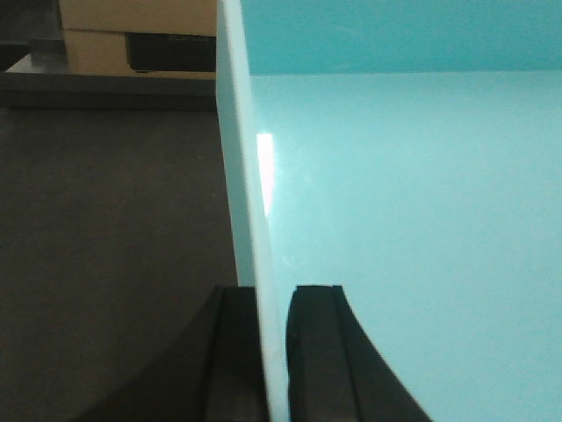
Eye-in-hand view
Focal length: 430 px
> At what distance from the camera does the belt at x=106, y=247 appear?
609 mm
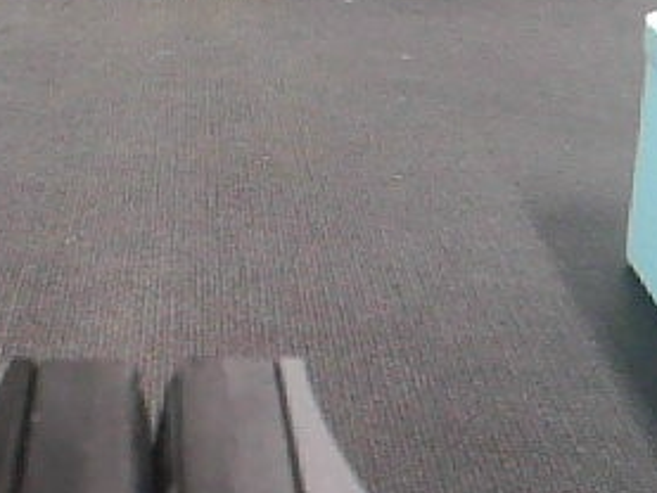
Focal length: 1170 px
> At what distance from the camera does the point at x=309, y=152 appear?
569 mm
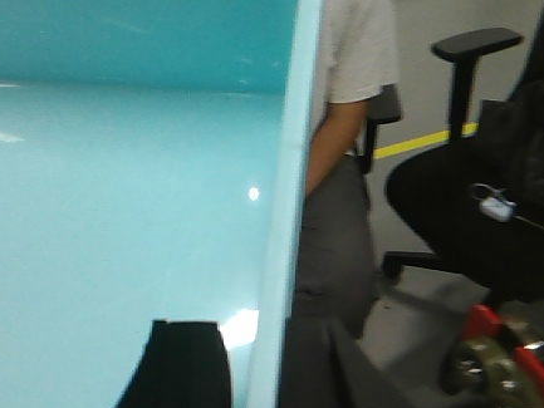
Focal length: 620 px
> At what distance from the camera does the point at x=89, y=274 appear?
223 mm
